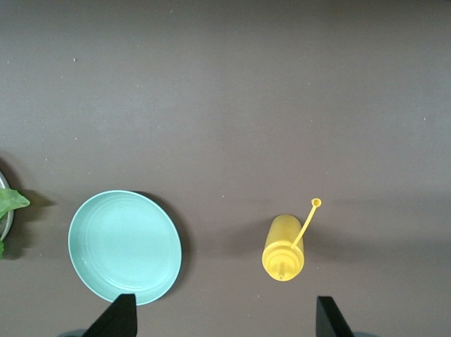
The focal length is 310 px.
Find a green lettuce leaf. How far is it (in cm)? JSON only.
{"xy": [8, 199], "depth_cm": 50.4}
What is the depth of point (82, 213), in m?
0.505
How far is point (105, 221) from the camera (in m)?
0.518
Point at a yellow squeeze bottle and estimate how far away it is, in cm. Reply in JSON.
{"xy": [283, 253], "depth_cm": 34.0}
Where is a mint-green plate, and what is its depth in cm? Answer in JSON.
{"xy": [123, 239], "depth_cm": 52.1}
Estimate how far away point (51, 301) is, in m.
0.567
